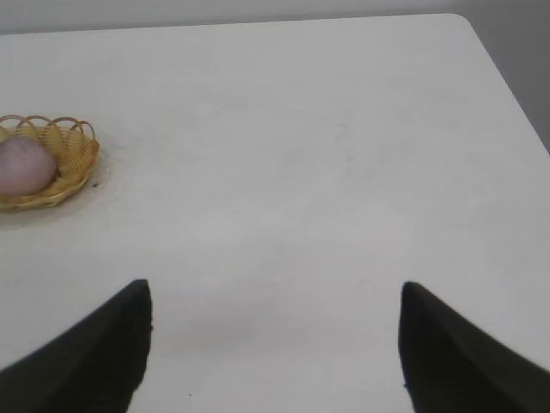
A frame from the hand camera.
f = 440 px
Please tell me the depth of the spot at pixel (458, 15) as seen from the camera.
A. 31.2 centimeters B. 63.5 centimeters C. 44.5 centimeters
B
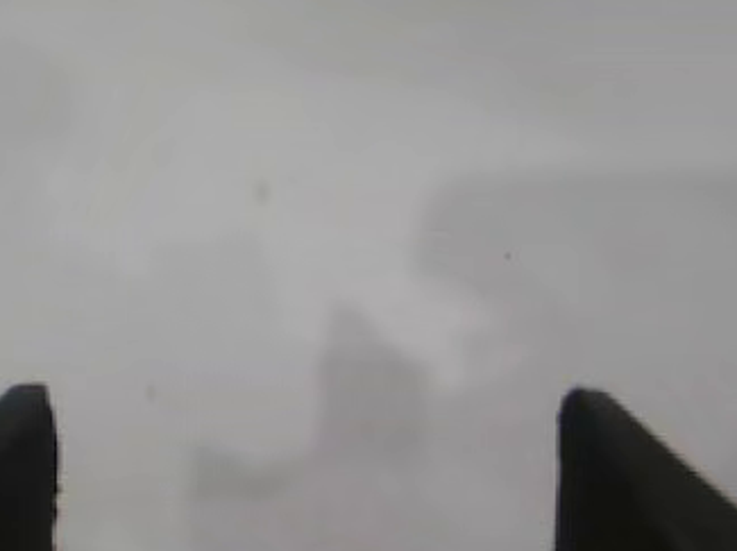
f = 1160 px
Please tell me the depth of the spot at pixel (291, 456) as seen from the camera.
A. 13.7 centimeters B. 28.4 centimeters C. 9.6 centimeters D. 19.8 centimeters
B
